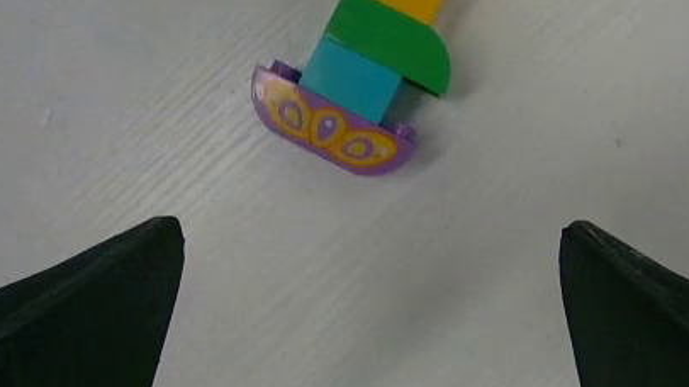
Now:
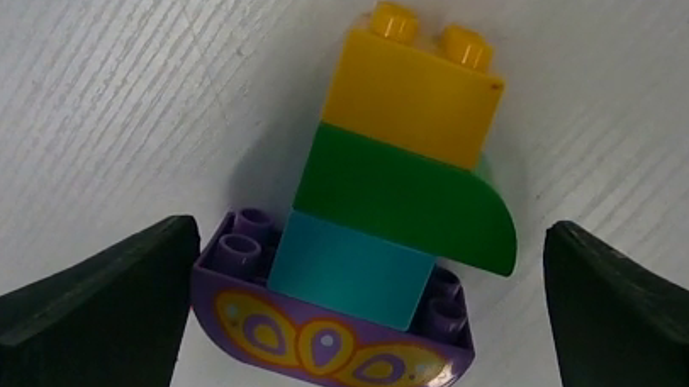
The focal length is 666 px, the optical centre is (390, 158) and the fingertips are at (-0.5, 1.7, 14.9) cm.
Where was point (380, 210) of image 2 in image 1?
[371, 41]
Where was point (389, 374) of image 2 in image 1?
[363, 152]
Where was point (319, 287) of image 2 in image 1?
[329, 87]
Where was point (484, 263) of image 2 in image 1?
[428, 84]
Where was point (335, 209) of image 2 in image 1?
[345, 38]
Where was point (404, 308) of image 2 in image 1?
[378, 107]
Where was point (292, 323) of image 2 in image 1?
[309, 109]
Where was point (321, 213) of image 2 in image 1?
[337, 39]
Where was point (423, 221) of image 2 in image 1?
[395, 51]
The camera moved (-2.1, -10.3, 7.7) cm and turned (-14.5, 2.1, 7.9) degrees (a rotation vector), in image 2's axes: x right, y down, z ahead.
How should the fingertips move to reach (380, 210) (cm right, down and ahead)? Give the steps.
Same point in image 1: (371, 41)
Lens distortion: small
With the camera's turn undone = (371, 41) rotated by (14.5, -2.1, -7.9) degrees = (314, -139)
Parallax in y = -139 - 210 = -349 px
Pixels from centre = -139 - 158 = -297 px
Depth = (focal length * move down - pixels from centre * move ahead) / parallax = (666 * (-10.3) - (-297) * 7.7) / (-349) = (-6859.8 - (-2286.9)) / (-349) = -4572.9 / (-349) = 13.1 cm
Right of the camera = (x - centre x) * depth / focal length = (380 - 390) * 13.1 / 666 = -0.2 cm
Down from the camera = (y - centre y) * depth / focal length = (210 - 158) * 13.1 / 666 = 1.0 cm
Offset = (right, down, depth) - fingertips = (-0.2, 1.0, 13.1) - (-0.5, 1.7, 14.9) = (0.3, -0.7, -1.8) cm
Would the fingertips close on that exact spot? no
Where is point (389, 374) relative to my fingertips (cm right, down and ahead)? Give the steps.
Same point in image 1: (363, 152)
Lens distortion: small
With the camera's turn undone = (363, 152) rotated by (14.5, -2.1, -7.9) degrees = (325, -15)
Parallax in y = -15 - 374 = -389 px
Pixels from centre = -15 - 158 = -173 px
Depth = (focal length * move down - pixels from centre * move ahead) / parallax = (666 * (-10.3) - (-173) * 7.7) / (-389) = (-6859.8 - (-1332.1)) / (-389) = -5527.7 / (-389) = 14.2 cm
Right of the camera = (x - centre x) * depth / focal length = (389 - 390) * 14.2 / 666 = 0.0 cm
Down from the camera = (y - centre y) * depth / focal length = (374 - 158) * 14.2 / 666 = 4.6 cm
Offset = (right, down, depth) - fingertips = (0.0, 4.6, 14.2) - (-0.5, 1.7, 14.9) = (0.5, 2.9, -0.7) cm
Would the fingertips close on that exact spot? maybe
